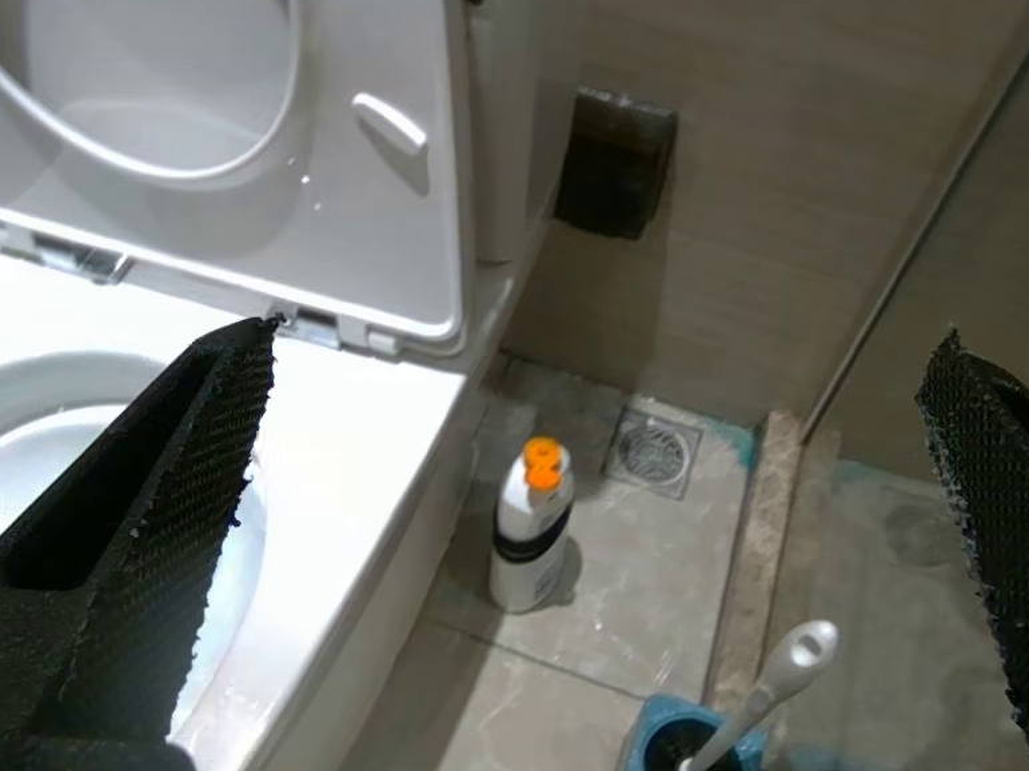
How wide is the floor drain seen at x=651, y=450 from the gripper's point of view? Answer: 9.6 cm
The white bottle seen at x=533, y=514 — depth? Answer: 73.4 cm
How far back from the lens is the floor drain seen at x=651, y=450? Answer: 102.7 cm
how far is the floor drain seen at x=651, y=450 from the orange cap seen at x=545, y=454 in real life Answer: 33.5 cm
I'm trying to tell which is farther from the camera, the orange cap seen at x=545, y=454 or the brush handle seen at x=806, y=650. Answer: the orange cap
